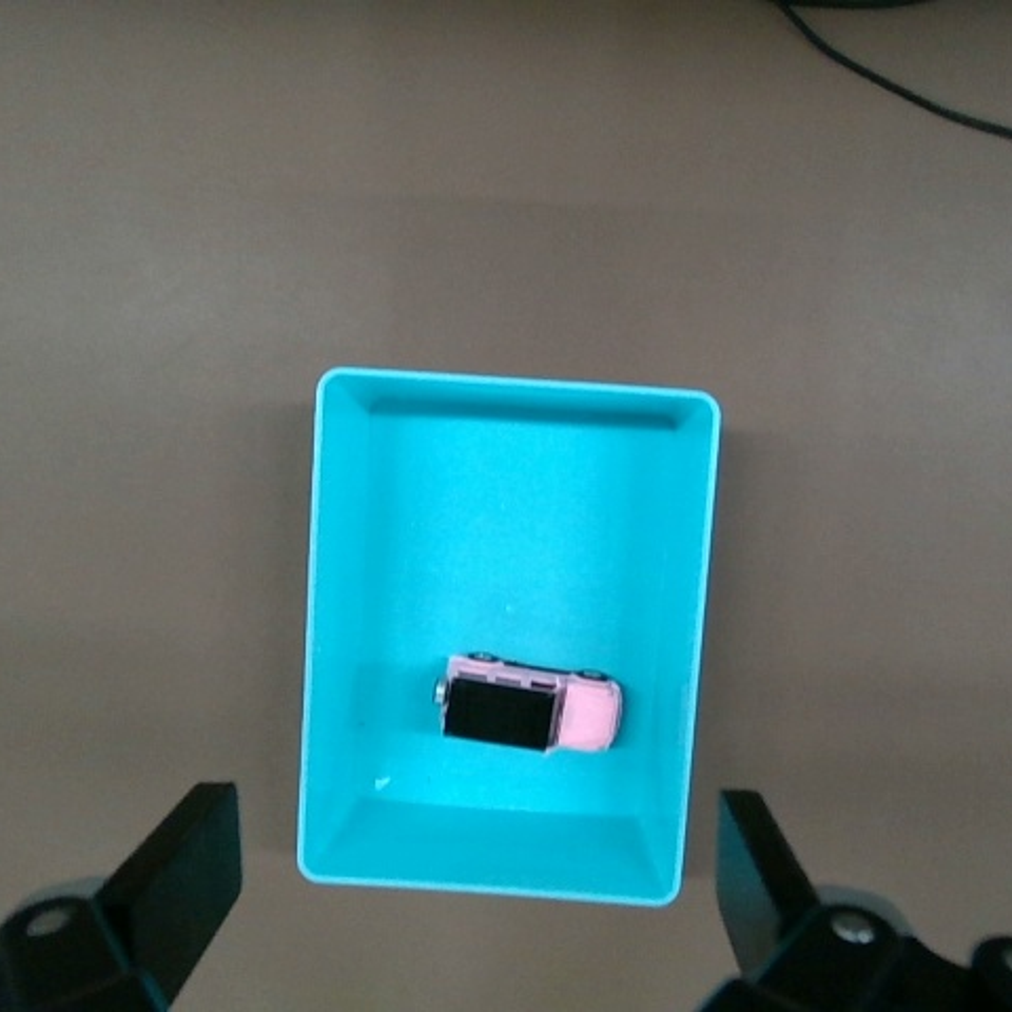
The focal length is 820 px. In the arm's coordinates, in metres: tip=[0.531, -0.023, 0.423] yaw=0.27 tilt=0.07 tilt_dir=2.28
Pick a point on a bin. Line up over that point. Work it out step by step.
Bin: at (515, 386)
Spot straight below the gripper: (536, 565)
Offset right in the image ≈ -0.008 m
Offset up in the image ≈ 0.117 m
Image right, in the arm's axes = (cos(yaw), sin(yaw)) = (cos(0.27), sin(0.27)) = (0.964, 0.267)
Image up, in the arm's axes = (-sin(yaw), cos(yaw)) = (-0.267, 0.964)
Move = offset right × image right + offset up × image up = -0.008 × (0.964, 0.267) + 0.117 × (-0.267, 0.964) = (-0.039, 0.111) m
Goal = tip + move = (0.531, -0.023) + (-0.039, 0.111) = (0.492, 0.088) m
Length of the move = √((-0.039)² + 0.111²) = 0.118 m
Lined up to begin with (within 0.02 m)? 0.118 ≥ 0.02, so no
